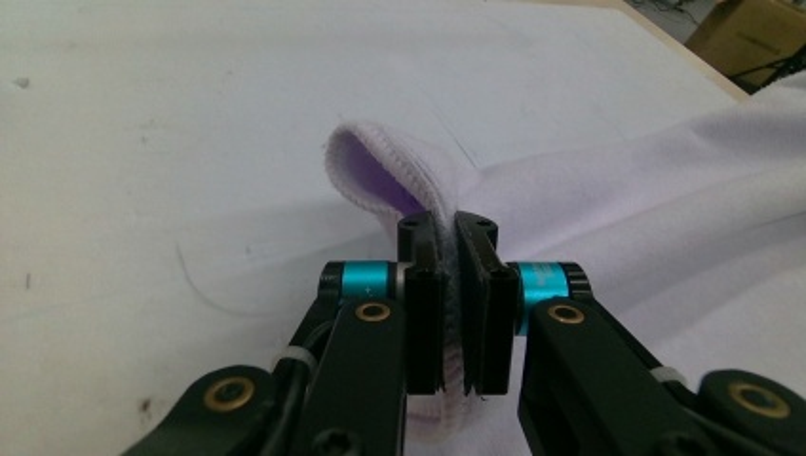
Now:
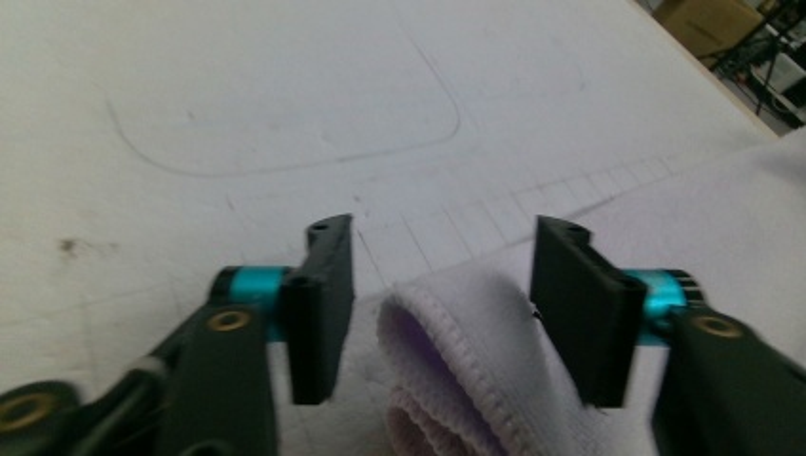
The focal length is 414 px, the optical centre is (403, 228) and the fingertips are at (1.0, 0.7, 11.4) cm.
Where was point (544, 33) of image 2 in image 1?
[583, 100]
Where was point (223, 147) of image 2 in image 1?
[278, 281]
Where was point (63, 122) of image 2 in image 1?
[141, 274]
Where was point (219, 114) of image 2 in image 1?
[274, 247]
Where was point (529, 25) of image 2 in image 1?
[566, 95]
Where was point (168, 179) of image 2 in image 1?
[230, 323]
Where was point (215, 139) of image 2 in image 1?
[271, 274]
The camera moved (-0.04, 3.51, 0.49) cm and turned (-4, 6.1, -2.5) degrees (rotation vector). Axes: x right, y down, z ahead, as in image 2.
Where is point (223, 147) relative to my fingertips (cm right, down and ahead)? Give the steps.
Same point in image 1: (278, 281)
Lens distortion: small
Without the rotation = (278, 281) rotated by (4, -6.1, 2.5) degrees = (227, 247)
Disparity in y = 247 - 147 = 100 px
Pixels from centre = 247 - 228 = 19 px
Depth = (focal length * move down - pixels from centre * move ahead) / disparity = (414 * 3.51 - 19 * 0.49) / 100 = (1453.14 - 9.31) / 100 = 1443.83 / 100 = 14.4 cm
Right of the camera = (x - centre x) * depth / focal length = (223 - 403) * 14.4 / 414 = -6.3 cm
Down from the camera = (y - centre y) * depth / focal length = (147 - 228) * 14.4 / 414 = -2.8 cm
Offset = (right, down, depth) - fingertips = (-6.3, -2.8, 14.4) - (1.0, 0.7, 11.4) = (-7.3, -3.5, 3.0) cm
Between the fingers? no
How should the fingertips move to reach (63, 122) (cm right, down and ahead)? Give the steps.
Same point in image 1: (141, 274)
Lens distortion: small
Without the rotation = (141, 274) rotated by (4, -6.1, 2.5) degrees = (75, 234)
Disparity in y = 234 - 122 = 112 px
Pixels from centre = 234 - 228 = 6 px
Depth = (focal length * move down - pixels from centre * move ahead) / disparity = (414 * 3.51 - 6 * 0.49) / 112 = (1453.14 - 2.94) / 112 = 1450.2 / 112 = 12.9 cm
Right of the camera = (x - centre x) * depth / focal length = (63 - 403) * 12.9 / 414 = -10.6 cm
Down from the camera = (y - centre y) * depth / focal length = (122 - 228) * 12.9 / 414 = -3.3 cm
Offset = (right, down, depth) - fingertips = (-10.6, -3.3, 12.9) - (1.0, 0.7, 11.4) = (-11.6, -4.0, 1.5) cm
Between the fingers? no
